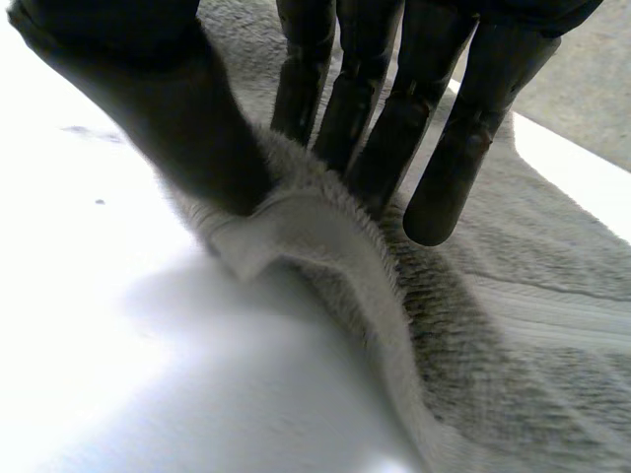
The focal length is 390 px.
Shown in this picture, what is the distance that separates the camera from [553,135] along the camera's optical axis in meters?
0.587

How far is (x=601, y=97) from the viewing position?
1.885ft

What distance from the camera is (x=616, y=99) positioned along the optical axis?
0.560 meters

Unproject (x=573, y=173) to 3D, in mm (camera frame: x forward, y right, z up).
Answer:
(475, 322, 73)

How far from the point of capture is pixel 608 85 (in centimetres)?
56.6

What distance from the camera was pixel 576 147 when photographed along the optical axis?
1.949 feet

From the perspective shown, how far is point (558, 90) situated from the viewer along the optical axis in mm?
620

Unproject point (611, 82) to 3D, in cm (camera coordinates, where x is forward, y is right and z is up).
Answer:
(56.3, 43.9, 22.1)

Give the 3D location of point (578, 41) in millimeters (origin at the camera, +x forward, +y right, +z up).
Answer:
(590, 409, 294)

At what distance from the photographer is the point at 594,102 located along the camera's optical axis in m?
0.583

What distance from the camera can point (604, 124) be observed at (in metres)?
0.575

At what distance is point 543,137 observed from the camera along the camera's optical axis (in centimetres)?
56.6
